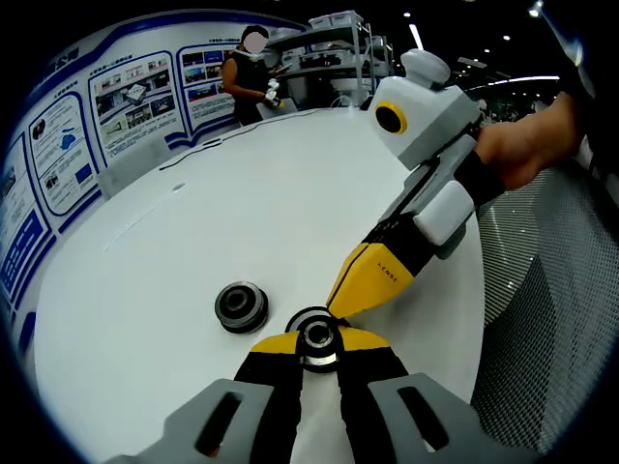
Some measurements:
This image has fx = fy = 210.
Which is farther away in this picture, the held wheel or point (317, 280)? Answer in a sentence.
Between the held wheel and point (317, 280), the object deeper in the scene is point (317, 280).
